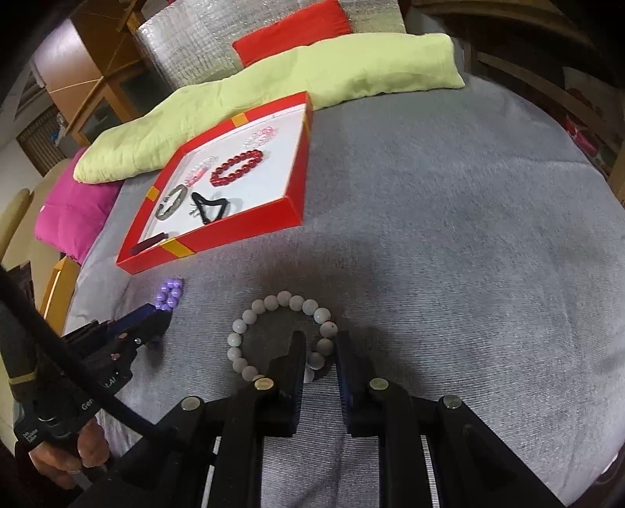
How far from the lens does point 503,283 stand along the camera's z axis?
11.4cm

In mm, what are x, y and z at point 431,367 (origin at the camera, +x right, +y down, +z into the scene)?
(59, 47, 107)

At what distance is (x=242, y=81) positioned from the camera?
31.3cm

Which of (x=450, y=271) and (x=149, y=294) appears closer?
(x=450, y=271)

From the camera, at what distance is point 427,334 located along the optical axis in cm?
11.6

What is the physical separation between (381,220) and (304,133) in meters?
0.140

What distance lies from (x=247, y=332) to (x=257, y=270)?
0.047 metres

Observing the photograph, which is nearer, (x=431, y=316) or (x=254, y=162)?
(x=431, y=316)

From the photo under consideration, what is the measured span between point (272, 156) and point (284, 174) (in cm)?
5.1

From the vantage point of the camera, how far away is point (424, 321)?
0.121 m

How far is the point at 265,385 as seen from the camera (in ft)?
0.252

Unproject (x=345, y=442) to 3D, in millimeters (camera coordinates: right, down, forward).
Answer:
(15, 86, 102)

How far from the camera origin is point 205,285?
0.185m

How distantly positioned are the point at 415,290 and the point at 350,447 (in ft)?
0.310

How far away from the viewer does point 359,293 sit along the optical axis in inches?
5.55

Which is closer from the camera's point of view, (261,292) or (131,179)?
(261,292)

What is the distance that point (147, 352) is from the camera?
173 mm
